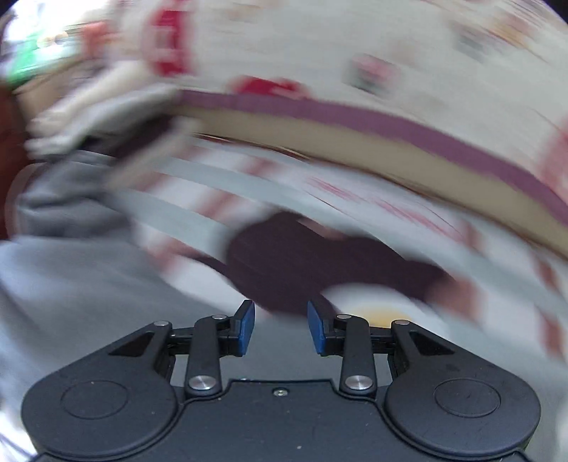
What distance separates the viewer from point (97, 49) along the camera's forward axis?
21.53 inches

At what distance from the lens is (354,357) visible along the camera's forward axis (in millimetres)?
67

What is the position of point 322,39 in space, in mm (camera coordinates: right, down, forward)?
(75, -344, 352)

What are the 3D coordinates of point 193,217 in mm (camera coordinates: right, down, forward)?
(-145, -46, 448)

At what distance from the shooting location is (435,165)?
38.6cm

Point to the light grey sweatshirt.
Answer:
(71, 284)

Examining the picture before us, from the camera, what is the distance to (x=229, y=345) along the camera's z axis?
0.089m

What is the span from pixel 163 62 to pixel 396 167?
2.052 feet

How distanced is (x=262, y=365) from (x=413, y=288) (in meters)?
0.212

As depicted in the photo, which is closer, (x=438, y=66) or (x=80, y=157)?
(x=438, y=66)

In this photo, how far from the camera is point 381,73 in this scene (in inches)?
13.51

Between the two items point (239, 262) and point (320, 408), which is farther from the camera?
point (239, 262)

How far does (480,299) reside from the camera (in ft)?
0.935

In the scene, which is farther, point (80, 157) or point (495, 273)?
point (80, 157)

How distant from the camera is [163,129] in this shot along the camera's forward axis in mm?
596

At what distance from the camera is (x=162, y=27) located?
0.471m

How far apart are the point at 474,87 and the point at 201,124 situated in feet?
2.036

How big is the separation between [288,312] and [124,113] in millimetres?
536
